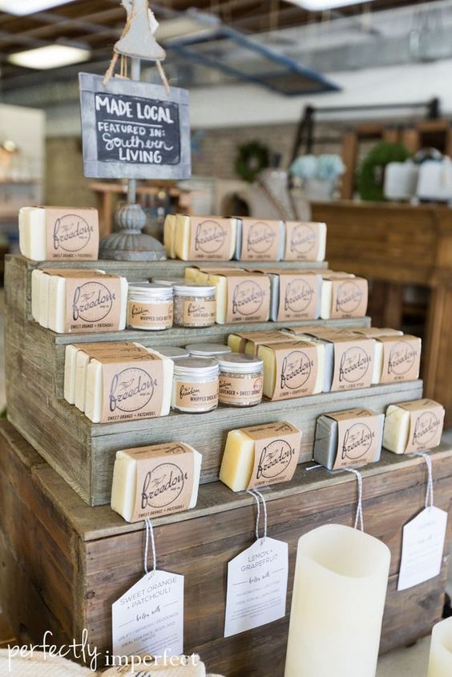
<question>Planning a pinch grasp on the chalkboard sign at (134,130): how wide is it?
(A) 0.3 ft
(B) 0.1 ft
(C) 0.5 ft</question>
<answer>C</answer>
